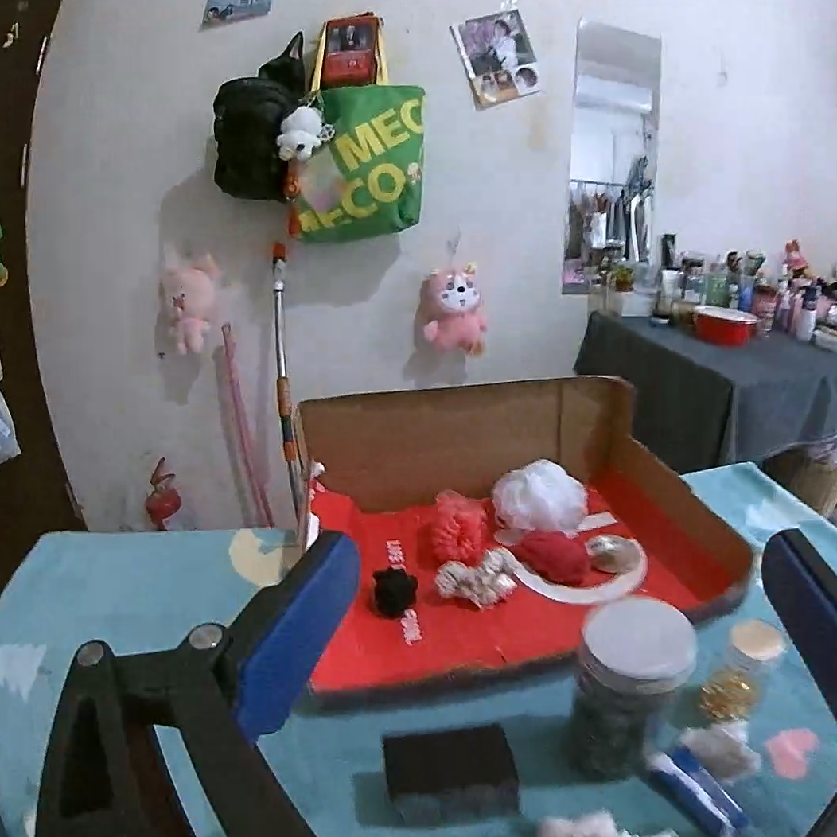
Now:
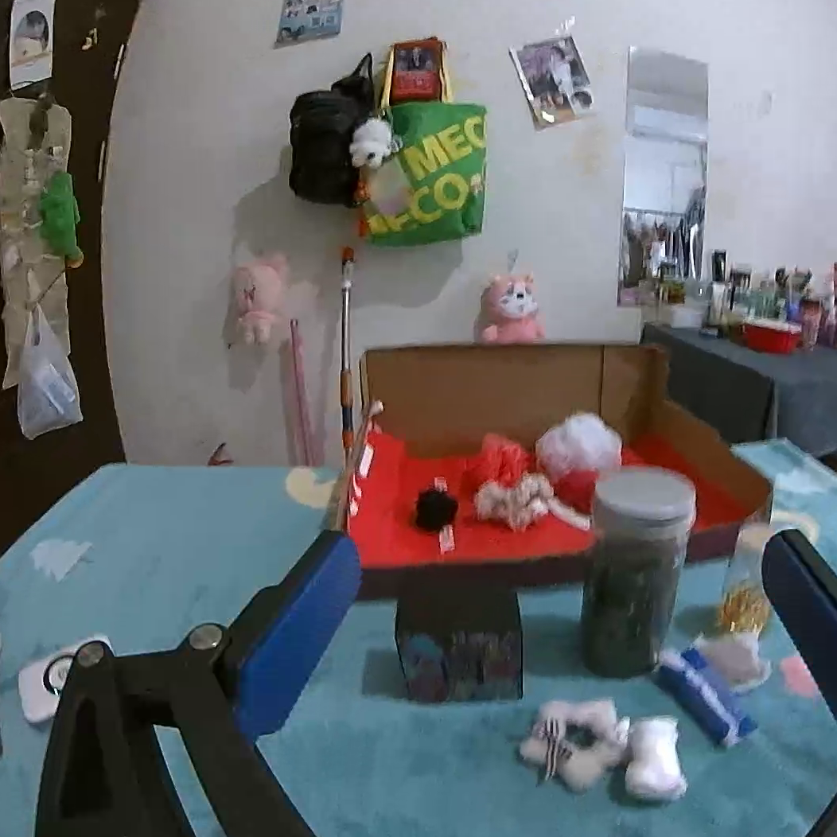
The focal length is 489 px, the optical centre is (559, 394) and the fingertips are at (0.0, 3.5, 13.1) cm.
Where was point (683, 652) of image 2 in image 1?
[673, 753]
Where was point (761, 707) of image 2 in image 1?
[752, 798]
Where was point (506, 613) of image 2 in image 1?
[498, 762]
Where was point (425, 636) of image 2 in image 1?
[419, 796]
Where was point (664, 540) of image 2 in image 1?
[652, 695]
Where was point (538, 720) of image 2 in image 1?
out of view
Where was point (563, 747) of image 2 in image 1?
out of view
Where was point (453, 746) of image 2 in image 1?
out of view
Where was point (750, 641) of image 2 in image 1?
[738, 732]
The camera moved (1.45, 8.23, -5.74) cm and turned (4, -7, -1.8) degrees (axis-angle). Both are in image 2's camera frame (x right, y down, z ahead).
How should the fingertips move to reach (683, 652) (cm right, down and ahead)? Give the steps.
Same point in image 1: (673, 753)
Lens distortion: too large to triangulate
Estimated depth ≈ 27.6 cm
Right of the camera ≈ 8.0 cm
Down from the camera ≈ 16.6 cm
Offset = (right, down, depth) - fingertips = (8.0, 16.6, 27.6) - (0.0, 3.5, 13.1) = (8.0, 13.1, 14.5) cm
Would closing now pinch that exact spot? no
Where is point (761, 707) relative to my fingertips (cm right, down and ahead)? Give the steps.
Same point in image 1: (752, 798)
Lens distortion: too large to triangulate
Estimated depth ≈ 23.7 cm
Right of the camera ≈ 12.4 cm
Down from the camera ≈ 19.3 cm
Offset = (right, down, depth) - fingertips = (12.4, 19.3, 23.7) - (0.0, 3.5, 13.1) = (12.4, 15.8, 10.6) cm
Would closing now pinch that exact spot? no
